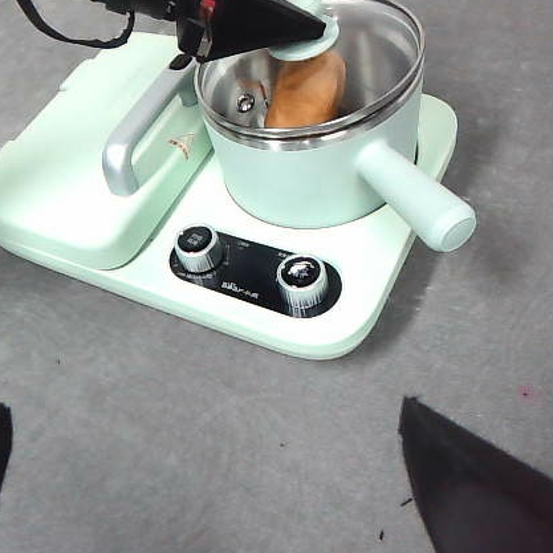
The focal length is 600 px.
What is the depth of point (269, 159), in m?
0.394
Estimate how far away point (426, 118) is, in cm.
48.3
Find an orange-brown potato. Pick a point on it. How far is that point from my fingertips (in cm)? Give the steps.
Where the fingertips would meet: pixel (209, 421), depth ≈ 12.3 cm
Orange-brown potato: pixel (309, 86), depth ≈ 40.7 cm
Forward = object depth − fingertip depth = 40.7 − 12.3 = 28.4 cm
Right of the fingertips ≈ 7.1 cm
Down from the fingertips ≈ -16.0 cm
Straight-line distance = √(forward² + right² + down²) = √(28.4² + 7.1² + (-16.0)²) = 33.4 cm
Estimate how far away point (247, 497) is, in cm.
39.5
